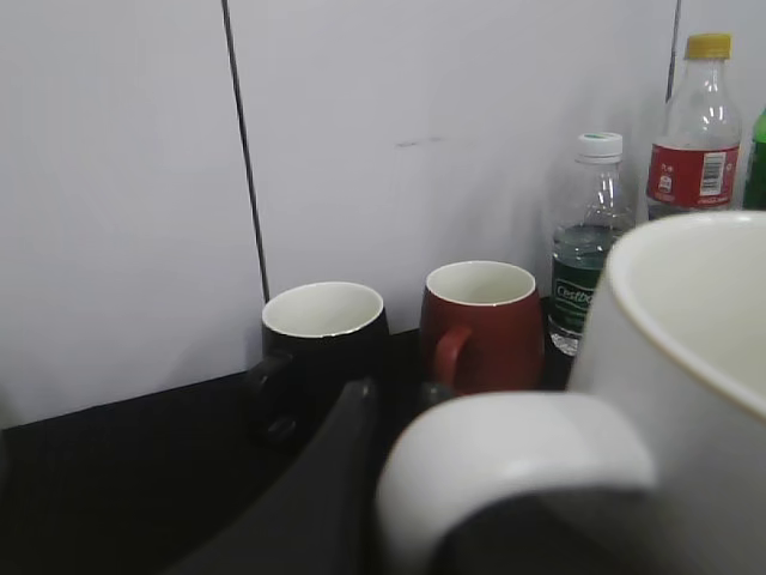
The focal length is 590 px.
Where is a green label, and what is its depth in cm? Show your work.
Pixel: (572, 288)
Endpoints: (562, 327), (576, 268)
Span in pixels = √((576 − 562)² + (327 − 268)²) = 61 px
Actual span ≈ 5.0 cm
Depth = focal length × actual span / span in pixels = 590 × 5.0 / 61 = 48.4 cm
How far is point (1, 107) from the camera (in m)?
0.386
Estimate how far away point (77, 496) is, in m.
0.360
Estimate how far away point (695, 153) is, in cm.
45.5
